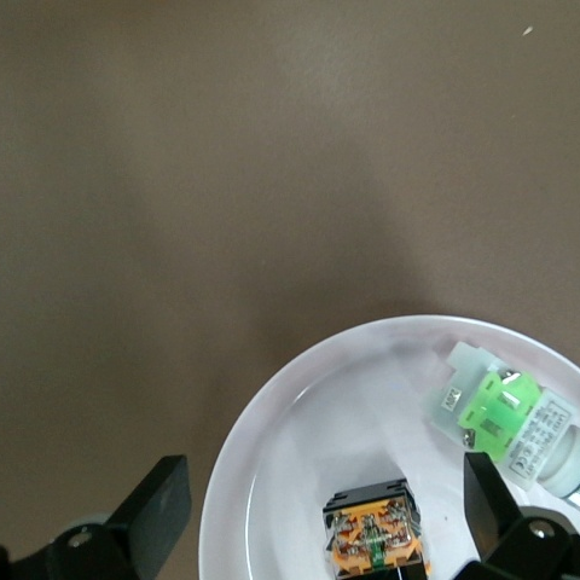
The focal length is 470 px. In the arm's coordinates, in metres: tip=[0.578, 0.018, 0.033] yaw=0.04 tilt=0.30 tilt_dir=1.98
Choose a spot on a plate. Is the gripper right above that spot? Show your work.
Plate: pixel (336, 423)
Going straight down, the gripper lands at: (341, 444)
Offset right in the image ≈ -0.002 m
Offset up in the image ≈ 0.009 m
Image right, in the arm's axes = (cos(yaw), sin(yaw)) = (cos(0.04), sin(0.04)) = (0.999, 0.040)
Image up, in the arm's axes = (-sin(yaw), cos(yaw)) = (-0.040, 0.999)
Move = offset right × image right + offset up × image up = -0.002 × (0.999, 0.040) + 0.009 × (-0.040, 0.999) = (-0.002, 0.009) m
New position = tip + move = (0.578, 0.018) + (-0.002, 0.009) = (0.576, 0.027) m
Length of the move = √((-0.002)² + 0.009²) = 0.009 m
Lined up (within 0.02 m)? 0.009 < 0.02, so yes
